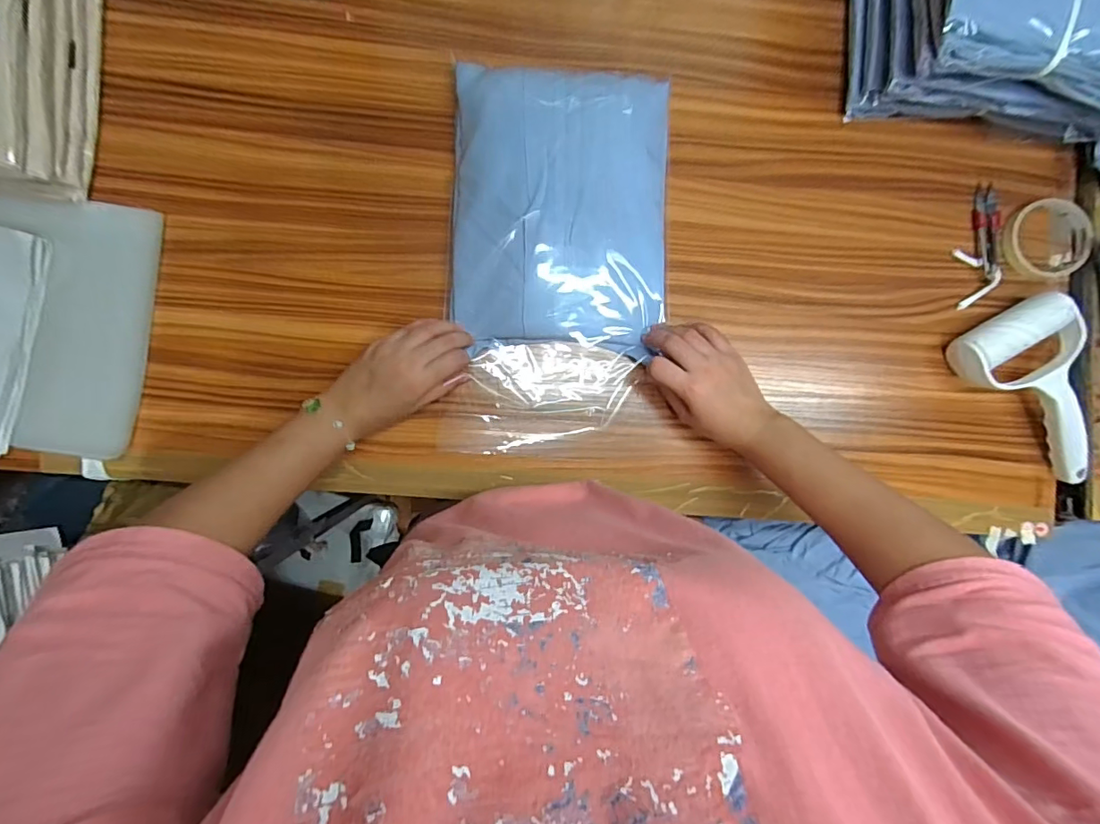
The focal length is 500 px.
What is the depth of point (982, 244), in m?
0.506
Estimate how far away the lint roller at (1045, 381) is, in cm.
49.6
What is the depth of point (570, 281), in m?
0.454
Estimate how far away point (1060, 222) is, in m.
0.508
